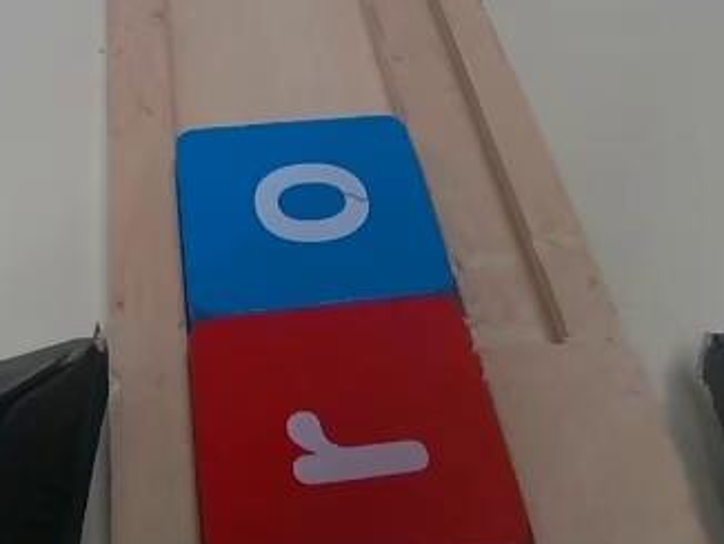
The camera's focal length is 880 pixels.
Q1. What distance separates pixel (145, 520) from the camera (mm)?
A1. 88 millimetres

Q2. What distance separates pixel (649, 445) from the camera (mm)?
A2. 96 millimetres

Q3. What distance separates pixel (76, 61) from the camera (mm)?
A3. 142 millimetres

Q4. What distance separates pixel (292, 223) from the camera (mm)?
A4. 108 millimetres

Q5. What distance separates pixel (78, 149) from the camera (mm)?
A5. 130 millimetres

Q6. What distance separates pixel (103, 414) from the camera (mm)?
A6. 98 millimetres

